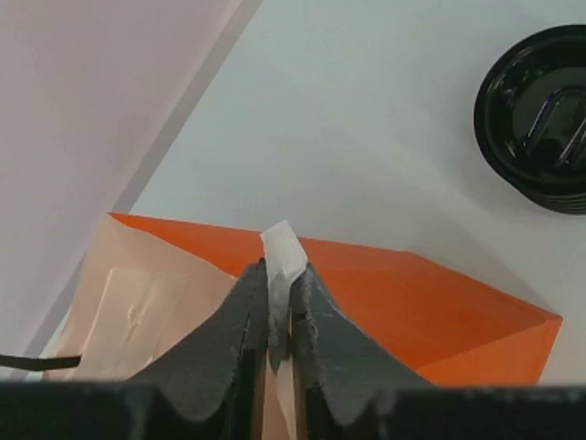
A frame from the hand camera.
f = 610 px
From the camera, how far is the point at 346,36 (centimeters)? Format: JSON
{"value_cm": 46.1}
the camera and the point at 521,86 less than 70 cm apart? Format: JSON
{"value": true}
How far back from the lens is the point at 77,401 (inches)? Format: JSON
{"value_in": 1.3}
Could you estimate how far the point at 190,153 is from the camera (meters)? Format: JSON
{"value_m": 0.530}
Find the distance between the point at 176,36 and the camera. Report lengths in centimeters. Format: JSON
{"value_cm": 50.8}
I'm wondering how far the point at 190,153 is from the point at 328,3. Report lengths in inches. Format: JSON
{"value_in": 6.7}
